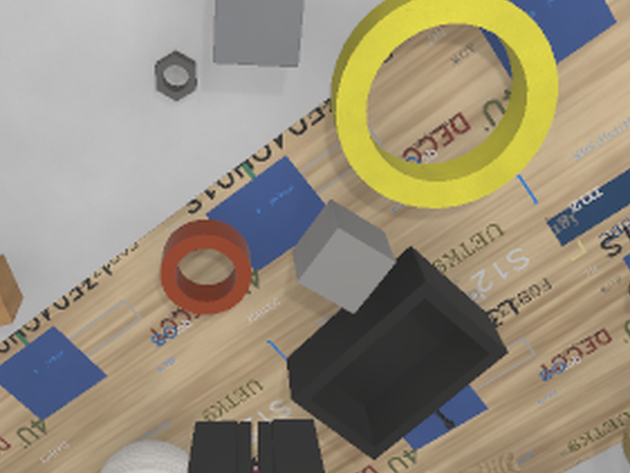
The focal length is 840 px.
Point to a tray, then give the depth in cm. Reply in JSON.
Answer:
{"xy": [395, 362], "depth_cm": 49.1}

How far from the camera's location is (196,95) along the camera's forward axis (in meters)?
0.414

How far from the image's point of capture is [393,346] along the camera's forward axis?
486 mm

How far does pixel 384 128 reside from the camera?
431 millimetres

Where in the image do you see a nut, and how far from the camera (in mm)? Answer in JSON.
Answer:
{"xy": [167, 86], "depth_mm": 403}

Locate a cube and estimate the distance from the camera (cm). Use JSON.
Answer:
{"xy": [258, 14], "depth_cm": 36.3}

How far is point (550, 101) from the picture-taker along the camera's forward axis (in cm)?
40.8

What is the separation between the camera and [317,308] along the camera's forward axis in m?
0.474
